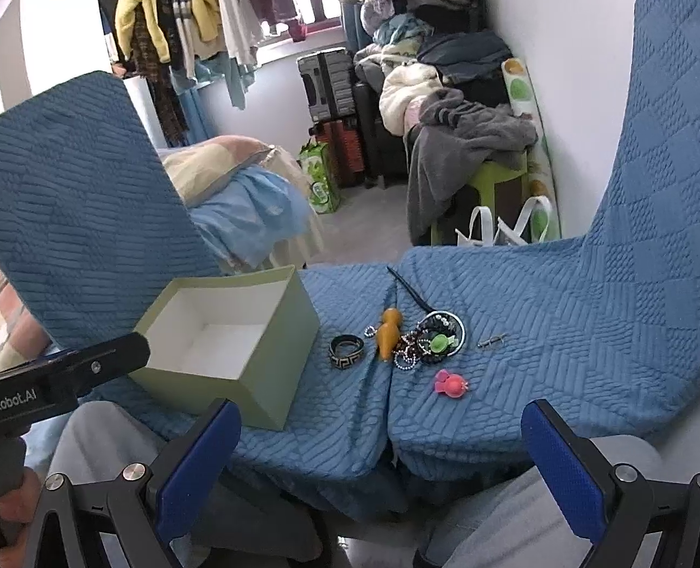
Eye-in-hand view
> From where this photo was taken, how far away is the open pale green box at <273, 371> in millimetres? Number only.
353
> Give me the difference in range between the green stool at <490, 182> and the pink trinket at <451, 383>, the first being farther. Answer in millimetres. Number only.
464
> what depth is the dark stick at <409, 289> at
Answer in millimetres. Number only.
488
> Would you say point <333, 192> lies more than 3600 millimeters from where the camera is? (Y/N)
N
